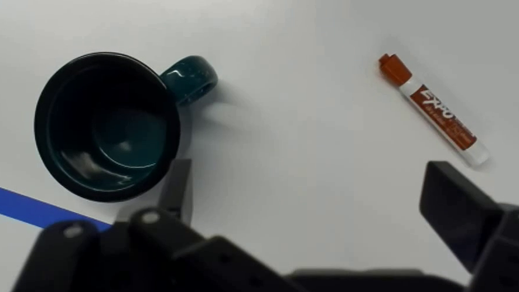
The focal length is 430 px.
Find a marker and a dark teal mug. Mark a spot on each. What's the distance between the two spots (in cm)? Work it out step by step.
Marker: pixel (468, 145), depth: about 36.6 cm
Dark teal mug: pixel (106, 109), depth: about 37.4 cm
Offset in the image plane: about 31.2 cm
Depth offset = 37.4 - 36.6 = 0.8 cm
Total distance = sqrt(offset in the image plane^2 + depth offset^2) = sqrt(31.2^2 + 0.8^2) = 31.2 cm
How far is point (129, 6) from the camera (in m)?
0.385
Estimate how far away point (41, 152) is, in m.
0.297
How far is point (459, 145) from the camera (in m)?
0.366
